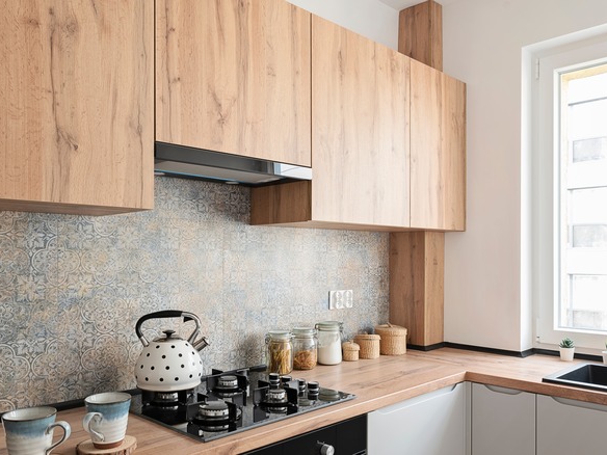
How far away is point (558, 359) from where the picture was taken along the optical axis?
2671mm

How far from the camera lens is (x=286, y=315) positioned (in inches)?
98.5

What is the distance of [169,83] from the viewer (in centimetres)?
168

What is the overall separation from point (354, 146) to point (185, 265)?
822 millimetres

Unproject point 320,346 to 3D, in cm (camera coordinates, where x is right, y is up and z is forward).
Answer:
(8, -52, 249)

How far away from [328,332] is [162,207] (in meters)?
0.93

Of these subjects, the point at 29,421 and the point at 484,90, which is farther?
the point at 484,90

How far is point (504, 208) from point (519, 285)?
39 centimetres

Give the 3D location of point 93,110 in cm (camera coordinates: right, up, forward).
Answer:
(-56, 31, 151)

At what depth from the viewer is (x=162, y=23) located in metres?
1.67

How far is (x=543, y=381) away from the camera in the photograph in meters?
2.19

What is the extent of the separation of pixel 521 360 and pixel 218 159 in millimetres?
1751

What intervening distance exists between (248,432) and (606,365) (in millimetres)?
1729

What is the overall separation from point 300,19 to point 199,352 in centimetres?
128

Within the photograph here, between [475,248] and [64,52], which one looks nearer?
[64,52]

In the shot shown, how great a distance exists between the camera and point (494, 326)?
9.37 feet

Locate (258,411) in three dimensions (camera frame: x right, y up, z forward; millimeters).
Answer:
(-140, -572, 1759)

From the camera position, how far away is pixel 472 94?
3.00 metres

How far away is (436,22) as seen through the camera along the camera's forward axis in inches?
121

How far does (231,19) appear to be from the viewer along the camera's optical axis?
1.87 metres

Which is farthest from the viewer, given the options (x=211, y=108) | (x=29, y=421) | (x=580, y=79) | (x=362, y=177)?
(x=580, y=79)

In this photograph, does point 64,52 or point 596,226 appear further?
point 596,226

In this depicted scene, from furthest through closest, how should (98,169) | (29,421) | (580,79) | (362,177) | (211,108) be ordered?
(580,79)
(362,177)
(211,108)
(98,169)
(29,421)
